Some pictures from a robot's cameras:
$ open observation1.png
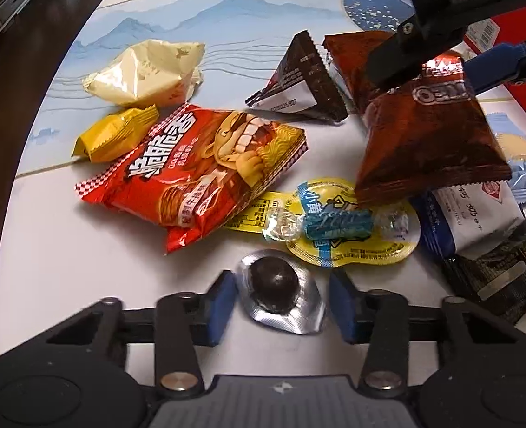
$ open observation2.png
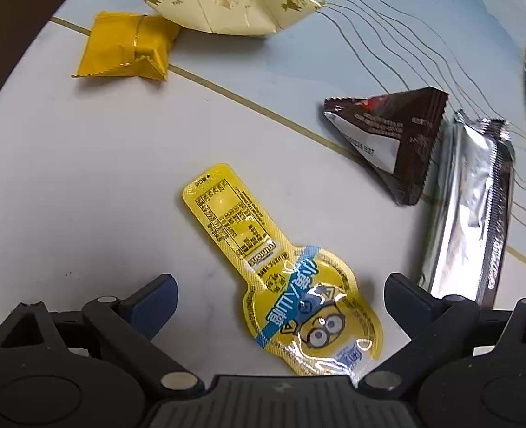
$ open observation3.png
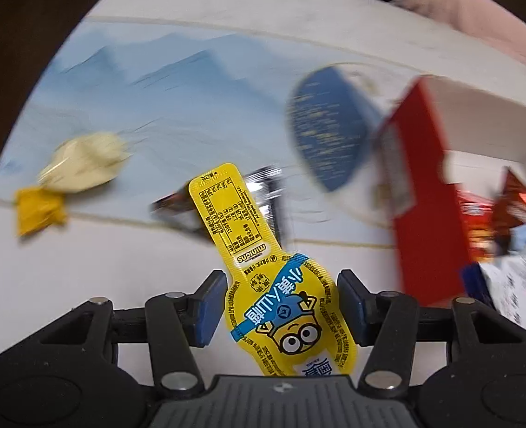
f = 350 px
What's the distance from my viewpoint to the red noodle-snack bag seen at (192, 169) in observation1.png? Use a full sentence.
The depth of the red noodle-snack bag seen at (192, 169) in observation1.png is 17 cm.
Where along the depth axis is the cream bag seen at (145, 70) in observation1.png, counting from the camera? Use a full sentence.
Relative to the camera, the cream bag seen at (145, 70) in observation1.png sits at a depth of 21 cm.
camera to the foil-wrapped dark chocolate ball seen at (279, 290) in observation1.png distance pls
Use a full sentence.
The camera is separated from the foil-wrapped dark chocolate ball seen at (279, 290) in observation1.png by 16 cm.
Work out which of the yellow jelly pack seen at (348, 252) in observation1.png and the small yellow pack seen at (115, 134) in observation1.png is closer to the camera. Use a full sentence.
Looking at the yellow jelly pack seen at (348, 252) in observation1.png and the small yellow pack seen at (115, 134) in observation1.png, the camera sits closer to the yellow jelly pack.
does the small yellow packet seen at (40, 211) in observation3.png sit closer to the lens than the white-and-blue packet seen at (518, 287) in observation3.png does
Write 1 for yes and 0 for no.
0
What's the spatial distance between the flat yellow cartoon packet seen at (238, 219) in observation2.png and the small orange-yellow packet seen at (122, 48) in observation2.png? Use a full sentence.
The actual distance between the flat yellow cartoon packet seen at (238, 219) in observation2.png and the small orange-yellow packet seen at (122, 48) in observation2.png is close to 10 cm.
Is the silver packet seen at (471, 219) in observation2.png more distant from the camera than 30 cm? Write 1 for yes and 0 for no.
0
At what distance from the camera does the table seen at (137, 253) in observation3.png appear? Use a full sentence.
The range from the camera to the table seen at (137, 253) in observation3.png is 29 cm.
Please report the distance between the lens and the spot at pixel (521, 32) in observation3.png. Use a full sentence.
The spot at pixel (521, 32) in observation3.png is at a depth of 63 cm.
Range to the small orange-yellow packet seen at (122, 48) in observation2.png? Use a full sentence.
The distance from the camera to the small orange-yellow packet seen at (122, 48) in observation2.png comes out to 15 cm.
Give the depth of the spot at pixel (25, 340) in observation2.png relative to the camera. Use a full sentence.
The z-distance from the camera to the spot at pixel (25, 340) in observation2.png is 8 cm.
